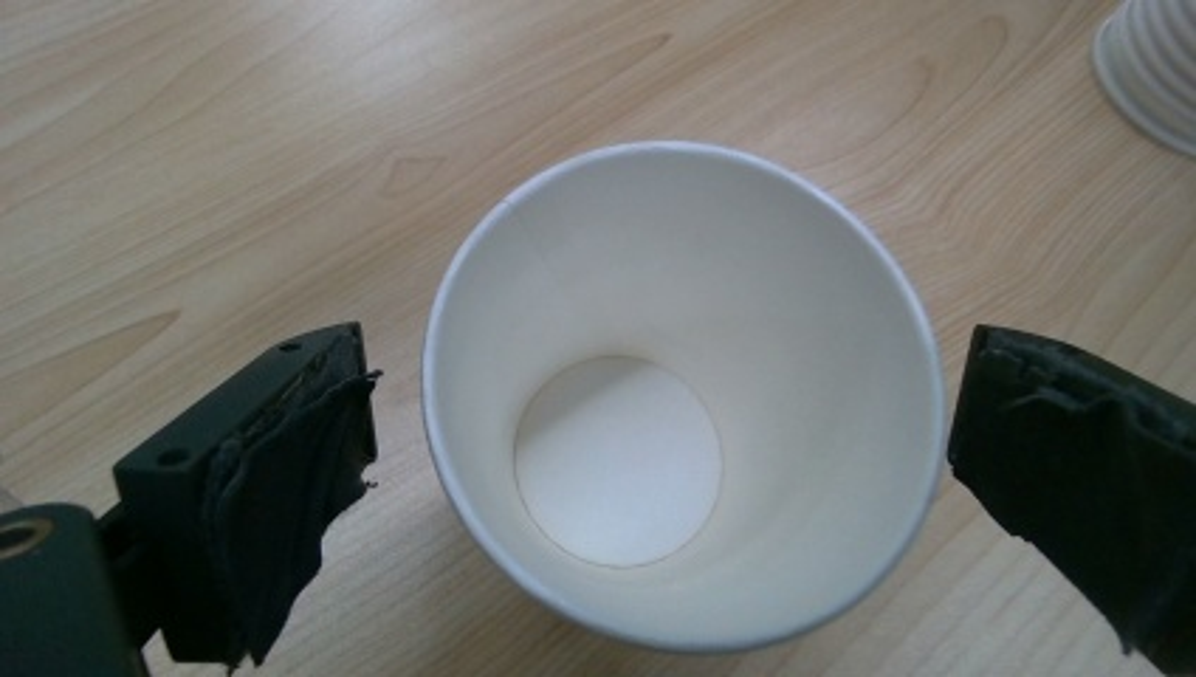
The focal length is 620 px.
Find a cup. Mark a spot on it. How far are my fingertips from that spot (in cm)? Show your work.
Where the fingertips would meet: pixel (652, 349), depth ≈ 11.2 cm
Cup: pixel (678, 351), depth ≈ 15.3 cm
Ahead = object depth − fingertip depth = 15.3 − 11.2 = 4.1 cm
Right of the fingertips ≈ 1.0 cm
Down from the fingertips ≈ 0.1 cm
Total distance = √(ahead² + right² + down²) = √(4.1² + 1.0² + 0.1²) = 4.2 cm
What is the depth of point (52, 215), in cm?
17.0
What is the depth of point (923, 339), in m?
0.087
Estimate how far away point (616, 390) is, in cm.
16.6
